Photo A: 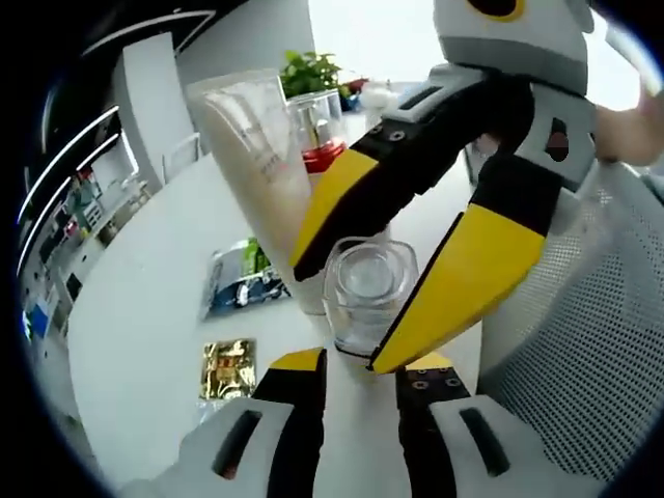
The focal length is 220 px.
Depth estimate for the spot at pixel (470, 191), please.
around 29.7 cm
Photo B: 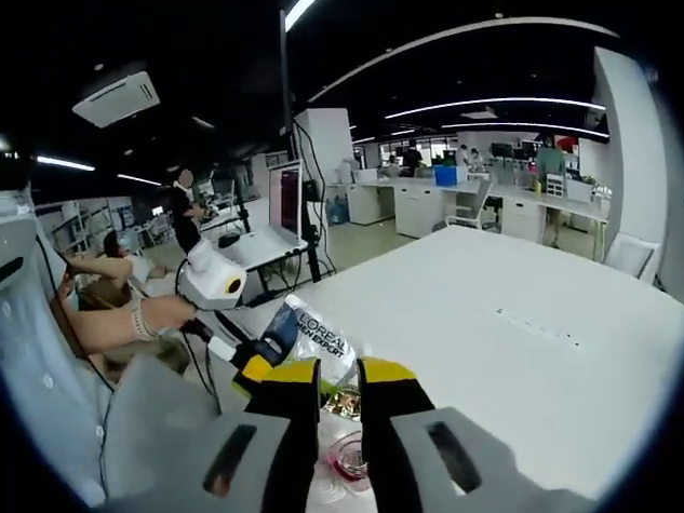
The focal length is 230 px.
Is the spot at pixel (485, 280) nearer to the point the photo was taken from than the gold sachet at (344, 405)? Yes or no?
no
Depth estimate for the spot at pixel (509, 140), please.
around 370.1 cm
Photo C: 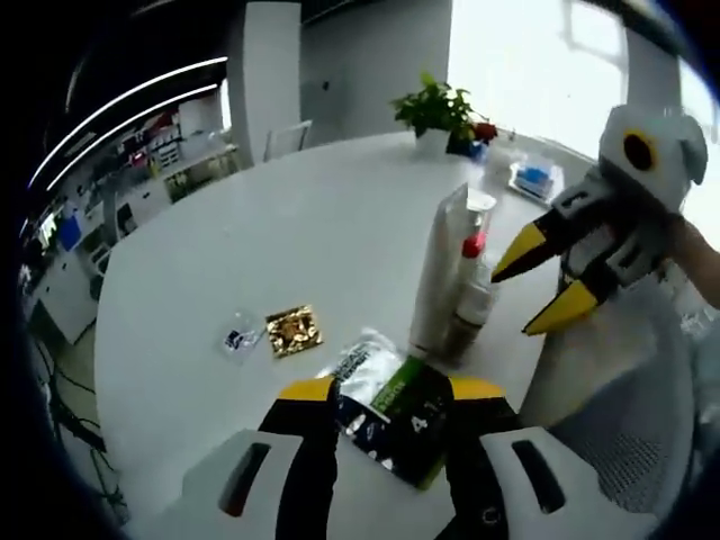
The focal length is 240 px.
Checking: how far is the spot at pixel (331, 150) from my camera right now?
around 99.6 cm
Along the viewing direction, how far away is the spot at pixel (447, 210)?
around 12.4 cm
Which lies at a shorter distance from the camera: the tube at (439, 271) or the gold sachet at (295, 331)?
the tube
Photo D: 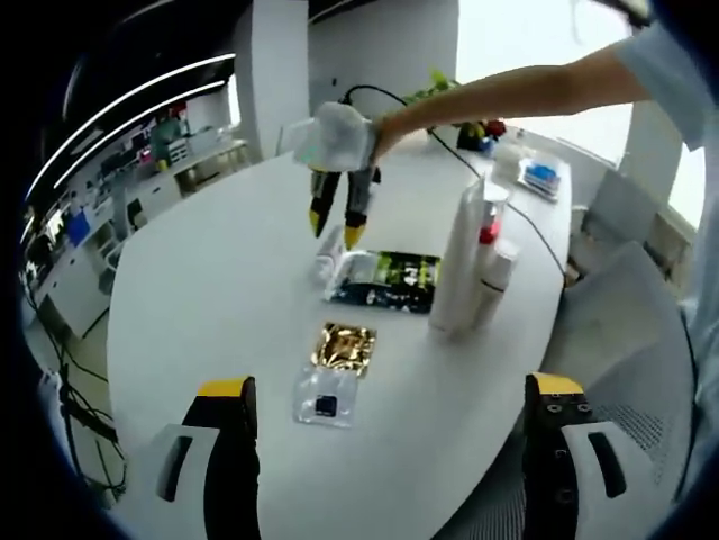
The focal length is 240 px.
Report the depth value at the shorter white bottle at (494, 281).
around 21.4 cm
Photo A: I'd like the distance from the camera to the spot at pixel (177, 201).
around 47.9 cm
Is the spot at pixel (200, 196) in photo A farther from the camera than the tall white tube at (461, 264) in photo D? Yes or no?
yes
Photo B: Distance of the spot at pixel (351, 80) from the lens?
around 299.9 cm
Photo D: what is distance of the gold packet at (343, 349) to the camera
around 25.9 cm
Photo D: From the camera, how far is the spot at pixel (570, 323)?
around 25.9 cm
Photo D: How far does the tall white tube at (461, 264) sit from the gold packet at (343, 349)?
around 16.1 cm
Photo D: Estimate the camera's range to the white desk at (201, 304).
around 30.0 cm
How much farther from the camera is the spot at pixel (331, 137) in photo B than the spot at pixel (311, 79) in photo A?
336.8 cm
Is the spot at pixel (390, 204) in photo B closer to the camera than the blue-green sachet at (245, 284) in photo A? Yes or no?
no
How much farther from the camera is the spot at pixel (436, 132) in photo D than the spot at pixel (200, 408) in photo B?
56.6 cm
